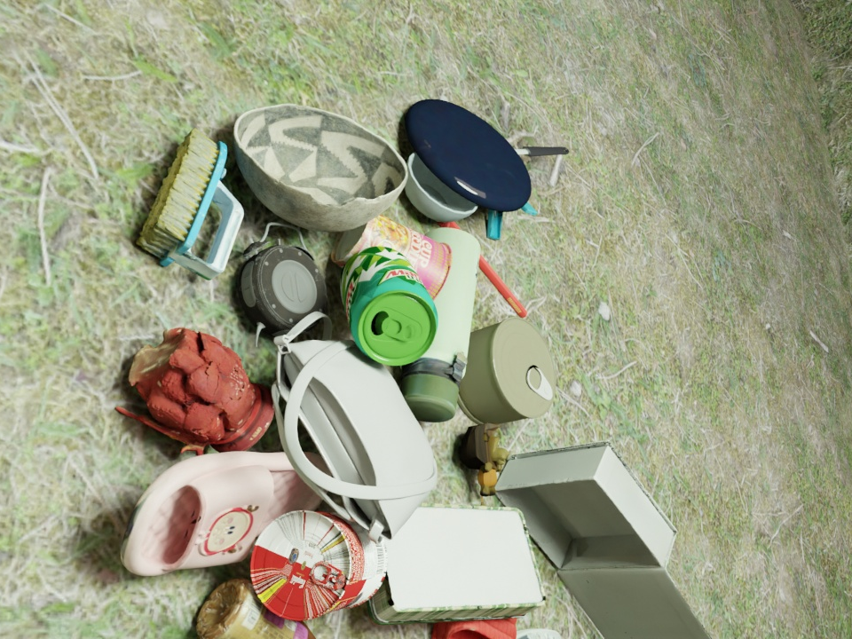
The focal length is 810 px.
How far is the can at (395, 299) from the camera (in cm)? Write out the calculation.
Edges: (389, 247), (389, 366)
True span across the view ≈ 11.7 cm
Apparent span = 366 - 247 = 119 px
Depth = focal length × true span / apparent span = 810 × 11.7 / 119 = 79.6 cm
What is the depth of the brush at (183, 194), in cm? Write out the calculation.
Edges: (221, 142), (162, 266)
True span across the view ≈ 12.8 cm
Apparent span = √((221 - 162)² + (266 - 142)²) = 137 px
Depth = focal length × true span / apparent span = 810 × 12.8 / 137 = 75.7 cm
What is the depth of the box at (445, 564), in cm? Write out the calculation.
Edges: (368, 602), (543, 597)
True span across the view ≈ 18.1 cm
Apparent span = √((543 - 368)² + (602 - 597)²) = 175 px
Depth = focal length × true span / apparent span = 810 × 18.1 / 175 = 83.8 cm
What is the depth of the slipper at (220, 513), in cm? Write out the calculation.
Edges: (128, 529), (320, 498)
True span across the view ≈ 16.2 cm
Apparent span = √((320 - 128)² + (529 - 498)²) = 194 px
Depth = focal length × true span / apparent span = 810 × 16.2 / 194 = 67.6 cm
